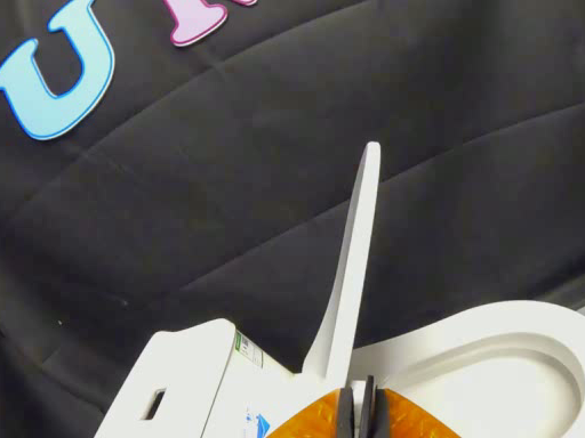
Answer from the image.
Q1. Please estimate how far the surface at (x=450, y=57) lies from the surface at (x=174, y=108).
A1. 54.0 centimetres

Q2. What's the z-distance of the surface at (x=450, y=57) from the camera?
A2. 61.5 centimetres

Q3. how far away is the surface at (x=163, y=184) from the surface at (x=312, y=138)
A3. 31.0 centimetres

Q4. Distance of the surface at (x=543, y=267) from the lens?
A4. 76.5 centimetres

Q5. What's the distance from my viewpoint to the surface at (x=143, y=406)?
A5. 42.3 centimetres

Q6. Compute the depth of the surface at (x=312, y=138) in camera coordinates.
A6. 68.8 centimetres

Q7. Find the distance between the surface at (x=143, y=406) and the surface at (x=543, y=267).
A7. 91.0 centimetres

